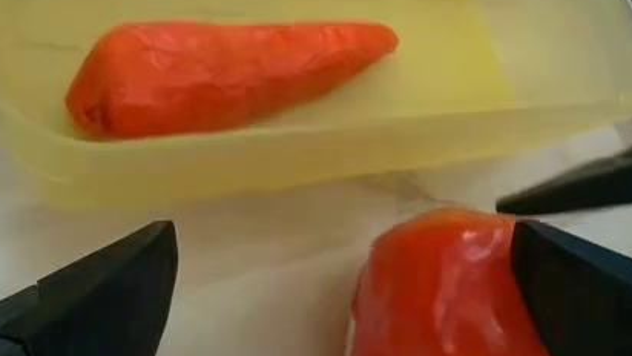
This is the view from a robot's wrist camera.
(1) I need the actual distance from pixel (548, 212) to pixel (272, 238), not the on-screen one. Use inches.
Solution: About 3.5 in, straight-line.
(2) At what distance from the camera does pixel (103, 344) appear? Use inches.
Solution: 3.0 in from the camera.
(3) From the viewpoint of this shot, is pixel (48, 237) under 3 in away?
Solution: No.
(4) Camera distance of pixel (290, 232)? Use inches.
Solution: The camera is 7.1 in from pixel (290, 232).
(5) Quick one: pixel (548, 212) nearer the lens than pixel (563, 43)?
Solution: Yes.
